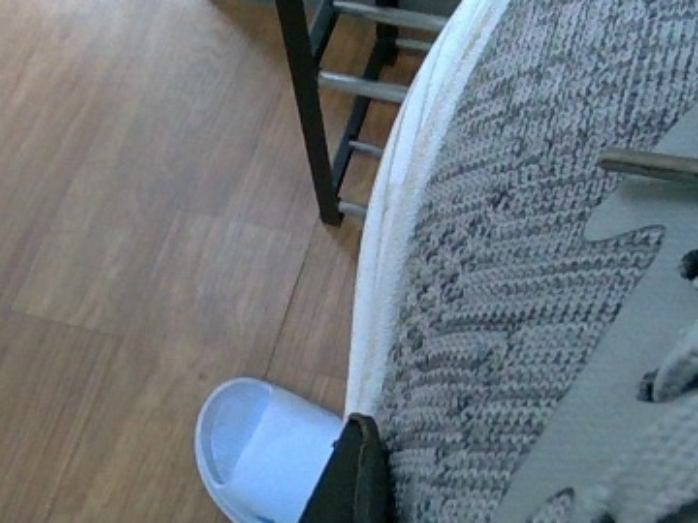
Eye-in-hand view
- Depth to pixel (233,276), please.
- 675 mm
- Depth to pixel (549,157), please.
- 92 mm
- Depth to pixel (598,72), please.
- 95 mm
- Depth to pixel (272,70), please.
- 777 mm
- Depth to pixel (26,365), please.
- 653 mm
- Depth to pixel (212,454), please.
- 595 mm
